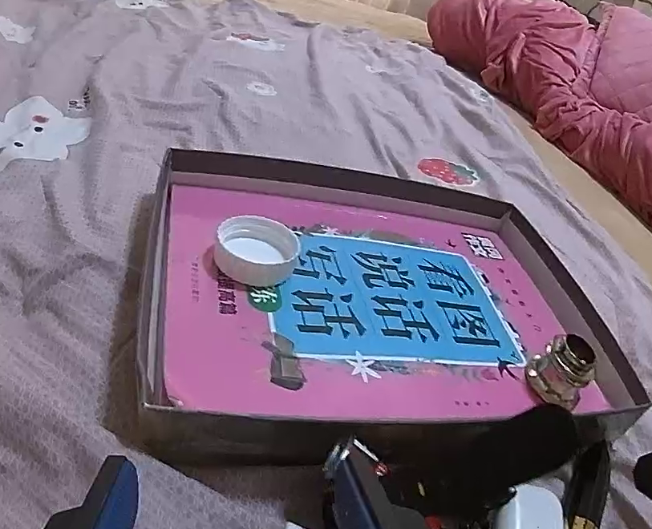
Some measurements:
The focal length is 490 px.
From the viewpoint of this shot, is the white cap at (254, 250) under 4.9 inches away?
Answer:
no
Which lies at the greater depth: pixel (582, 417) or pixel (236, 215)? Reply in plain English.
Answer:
Between pixel (236, 215) and pixel (582, 417), the one that lies farther from the camera is pixel (236, 215).
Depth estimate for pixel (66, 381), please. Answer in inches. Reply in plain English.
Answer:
Seen from the camera, pixel (66, 381) lies at a depth of 7.8 inches.
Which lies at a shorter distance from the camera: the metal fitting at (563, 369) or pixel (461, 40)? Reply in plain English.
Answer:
Out of the metal fitting at (563, 369) and pixel (461, 40), closest to the camera is the metal fitting at (563, 369).
